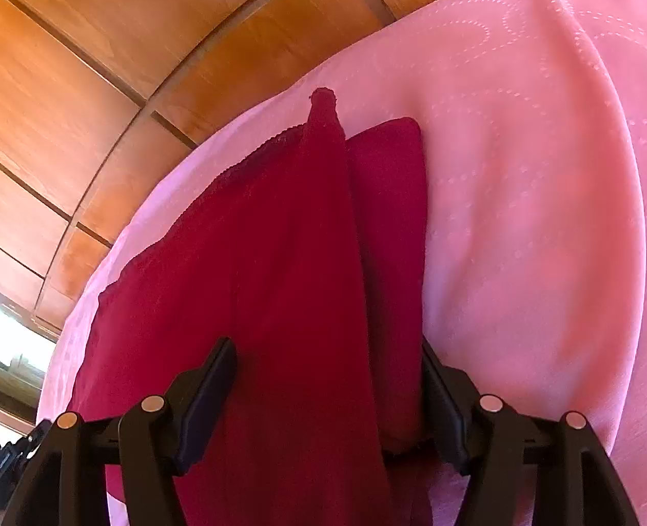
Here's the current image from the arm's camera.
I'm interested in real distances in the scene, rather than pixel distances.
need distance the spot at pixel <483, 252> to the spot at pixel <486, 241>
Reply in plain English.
Just about 0.005 m.

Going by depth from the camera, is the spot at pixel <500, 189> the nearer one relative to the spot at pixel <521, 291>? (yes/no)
no

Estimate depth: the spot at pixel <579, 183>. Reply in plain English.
The spot at pixel <579, 183> sits about 0.100 m away.

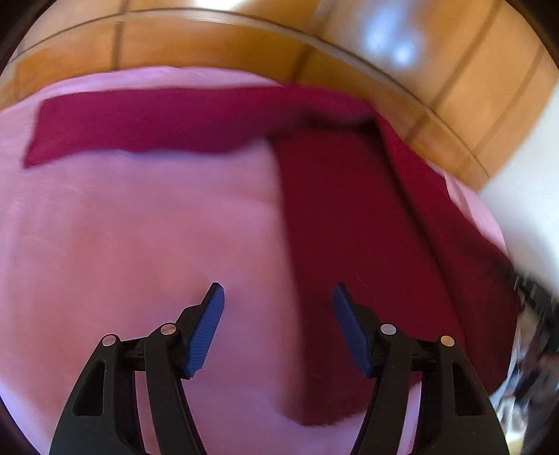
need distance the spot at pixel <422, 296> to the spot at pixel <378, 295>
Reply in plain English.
Just about 0.052 m.

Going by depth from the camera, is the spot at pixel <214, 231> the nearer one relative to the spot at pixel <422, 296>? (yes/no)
yes

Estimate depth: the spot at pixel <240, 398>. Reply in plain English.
The spot at pixel <240, 398> sits about 0.073 m away.

